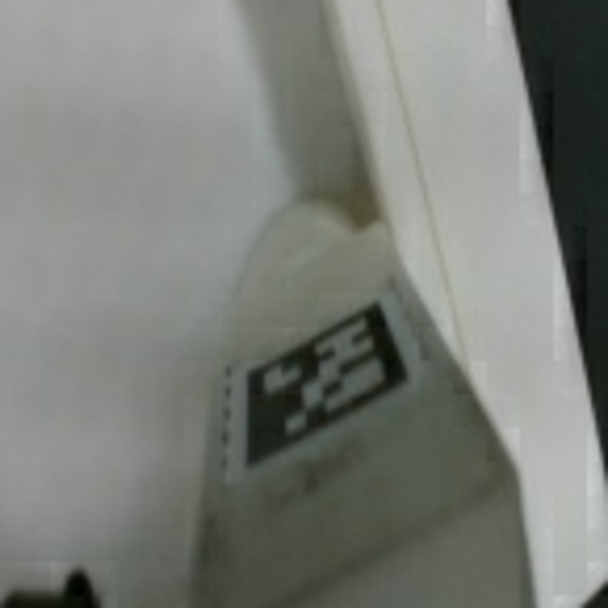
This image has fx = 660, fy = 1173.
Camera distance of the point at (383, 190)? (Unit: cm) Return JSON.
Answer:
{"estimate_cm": 12.1}
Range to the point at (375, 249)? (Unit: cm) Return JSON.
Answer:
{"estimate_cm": 11.9}
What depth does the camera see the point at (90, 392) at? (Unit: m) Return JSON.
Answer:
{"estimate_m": 0.147}
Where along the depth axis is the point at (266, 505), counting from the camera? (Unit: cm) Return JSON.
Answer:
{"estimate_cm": 7.1}
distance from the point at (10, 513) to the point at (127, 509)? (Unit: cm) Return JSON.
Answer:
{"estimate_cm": 2.5}
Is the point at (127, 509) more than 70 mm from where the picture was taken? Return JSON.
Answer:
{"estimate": true}
